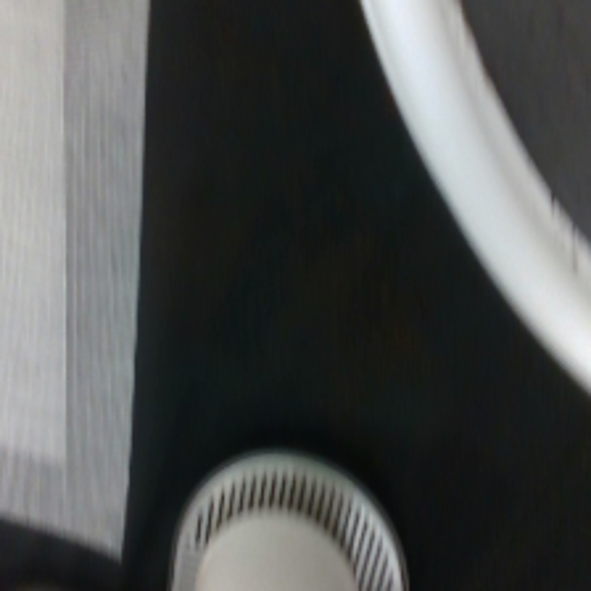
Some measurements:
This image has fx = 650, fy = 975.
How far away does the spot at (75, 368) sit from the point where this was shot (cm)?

39.5 centimetres

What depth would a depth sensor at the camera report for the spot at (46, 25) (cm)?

32.6 centimetres

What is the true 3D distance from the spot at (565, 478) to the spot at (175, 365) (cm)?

23.6 centimetres

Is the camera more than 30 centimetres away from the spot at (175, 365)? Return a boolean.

true

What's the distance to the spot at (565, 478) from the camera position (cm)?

38.8 centimetres

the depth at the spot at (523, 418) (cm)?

37.7 centimetres

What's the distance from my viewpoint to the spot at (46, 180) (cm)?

35.5 centimetres

